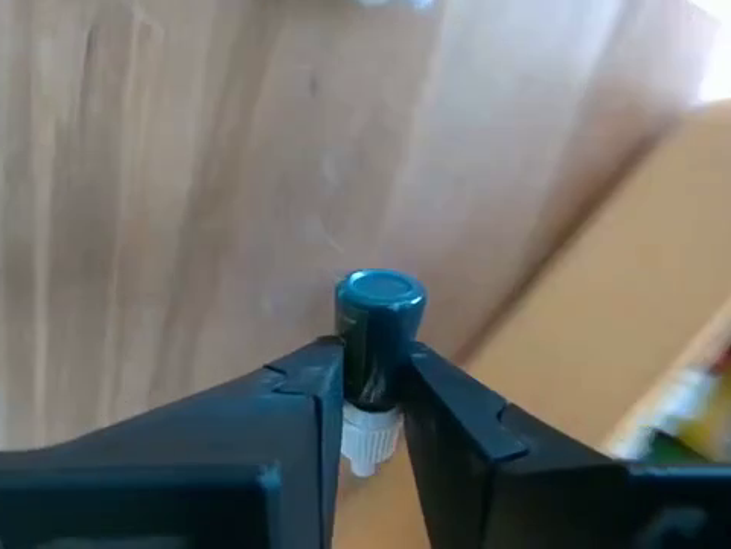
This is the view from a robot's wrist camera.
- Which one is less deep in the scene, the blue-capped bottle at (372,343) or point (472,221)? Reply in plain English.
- When the blue-capped bottle at (372,343) and point (472,221) are compared by distance to the camera, the closer is the blue-capped bottle at (372,343).
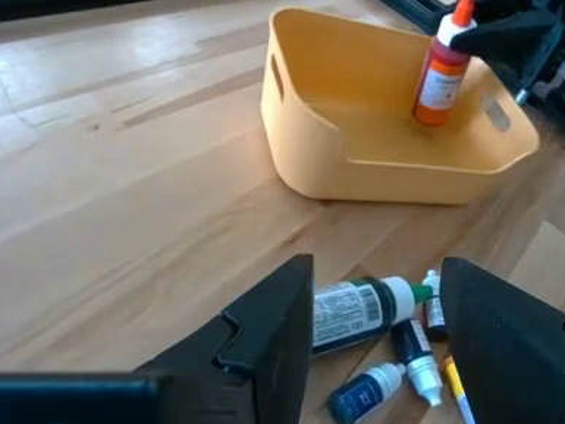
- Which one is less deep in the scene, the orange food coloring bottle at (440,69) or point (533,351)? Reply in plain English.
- When the orange food coloring bottle at (440,69) and point (533,351) are compared by distance to the camera, the closer is point (533,351).
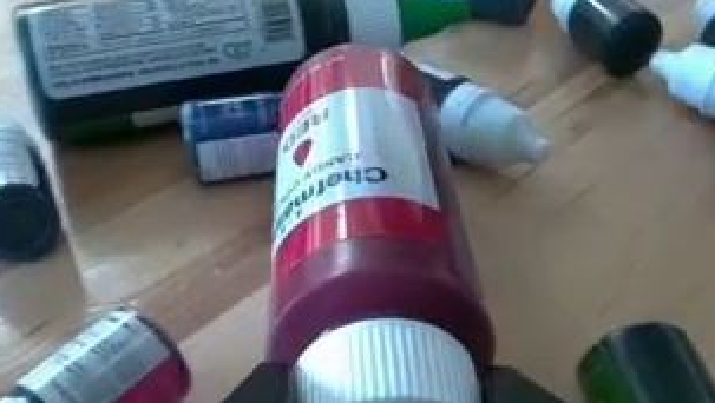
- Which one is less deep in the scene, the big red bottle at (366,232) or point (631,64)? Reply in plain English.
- When the big red bottle at (366,232) and point (631,64) are compared by distance to the camera, the closer is the big red bottle at (366,232).
